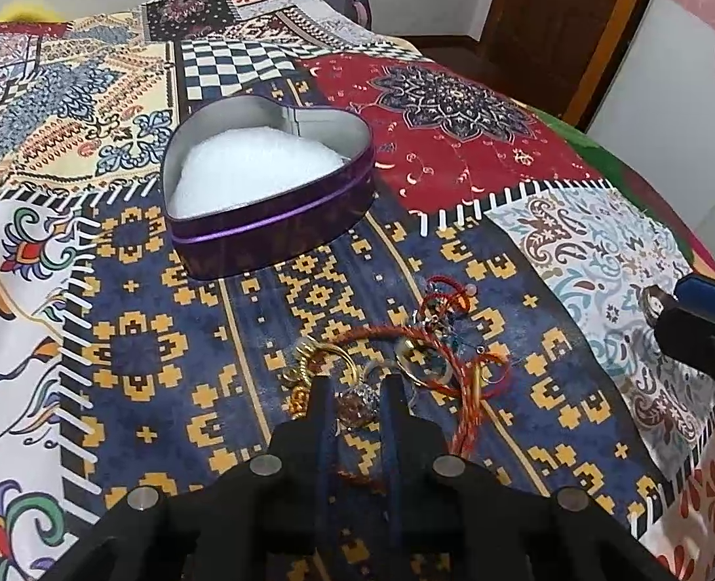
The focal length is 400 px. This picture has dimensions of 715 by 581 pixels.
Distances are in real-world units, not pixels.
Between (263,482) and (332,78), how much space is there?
0.266m

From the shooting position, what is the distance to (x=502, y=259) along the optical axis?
169mm

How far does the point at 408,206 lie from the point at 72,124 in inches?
8.79

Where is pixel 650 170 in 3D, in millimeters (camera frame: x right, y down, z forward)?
(793, -323, 844)

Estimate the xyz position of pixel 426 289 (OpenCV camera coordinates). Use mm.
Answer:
(28, 0, 160)

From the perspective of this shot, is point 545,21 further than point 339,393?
Yes

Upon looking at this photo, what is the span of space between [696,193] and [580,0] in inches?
40.08

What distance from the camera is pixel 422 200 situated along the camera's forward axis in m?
0.193

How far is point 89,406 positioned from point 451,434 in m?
0.120

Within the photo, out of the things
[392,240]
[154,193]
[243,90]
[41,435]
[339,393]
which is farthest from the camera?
[243,90]

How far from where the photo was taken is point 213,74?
0.257m

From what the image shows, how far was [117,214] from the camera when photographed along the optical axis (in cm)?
18.4

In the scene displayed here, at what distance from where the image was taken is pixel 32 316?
131 mm

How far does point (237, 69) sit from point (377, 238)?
202 mm

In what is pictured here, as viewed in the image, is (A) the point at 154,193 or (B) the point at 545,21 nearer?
(A) the point at 154,193

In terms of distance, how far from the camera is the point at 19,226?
14.7cm

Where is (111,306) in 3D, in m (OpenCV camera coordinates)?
(-0.102, 0.007, 0.145)

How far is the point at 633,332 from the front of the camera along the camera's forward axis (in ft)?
0.482

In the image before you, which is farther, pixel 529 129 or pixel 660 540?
pixel 529 129

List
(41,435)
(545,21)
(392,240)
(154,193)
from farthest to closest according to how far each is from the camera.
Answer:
(545,21) → (154,193) → (392,240) → (41,435)

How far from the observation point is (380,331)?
0.150 m

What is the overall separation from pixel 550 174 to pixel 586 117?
1047 millimetres

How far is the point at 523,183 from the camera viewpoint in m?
0.198
